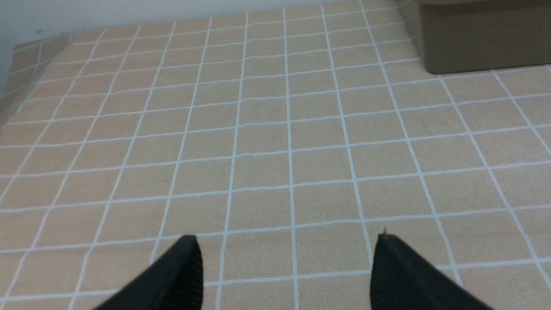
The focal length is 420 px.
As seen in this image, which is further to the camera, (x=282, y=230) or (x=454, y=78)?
(x=454, y=78)

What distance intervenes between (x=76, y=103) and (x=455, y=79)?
0.372 meters

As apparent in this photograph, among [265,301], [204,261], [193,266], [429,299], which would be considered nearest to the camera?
[429,299]

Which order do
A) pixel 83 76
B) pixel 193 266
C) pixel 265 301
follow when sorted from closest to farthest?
1. pixel 193 266
2. pixel 265 301
3. pixel 83 76

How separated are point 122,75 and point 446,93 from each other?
0.335 metres

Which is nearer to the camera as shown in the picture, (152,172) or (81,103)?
(152,172)

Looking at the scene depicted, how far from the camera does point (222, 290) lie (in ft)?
0.846

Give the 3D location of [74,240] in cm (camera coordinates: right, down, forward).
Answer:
(-14.3, 6.1, 30.2)

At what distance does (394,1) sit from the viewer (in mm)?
519

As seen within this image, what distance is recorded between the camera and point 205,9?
559 millimetres

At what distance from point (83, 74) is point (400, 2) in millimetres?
362

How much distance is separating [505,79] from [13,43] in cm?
61.6

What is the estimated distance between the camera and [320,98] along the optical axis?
1.291 ft

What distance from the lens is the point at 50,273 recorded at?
0.283 meters

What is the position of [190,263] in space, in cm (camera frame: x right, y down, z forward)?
(-2.1, 2.6, 10.2)

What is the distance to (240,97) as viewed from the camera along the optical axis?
40.9 cm

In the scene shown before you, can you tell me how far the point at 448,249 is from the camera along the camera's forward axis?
0.852 feet

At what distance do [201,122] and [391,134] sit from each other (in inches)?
6.64

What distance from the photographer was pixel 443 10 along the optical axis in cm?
33.4

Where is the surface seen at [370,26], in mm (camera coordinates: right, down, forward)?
(108, -146, 480)

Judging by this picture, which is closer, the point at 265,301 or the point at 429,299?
the point at 429,299

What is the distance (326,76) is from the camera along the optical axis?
418 millimetres

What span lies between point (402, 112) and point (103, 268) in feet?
0.863
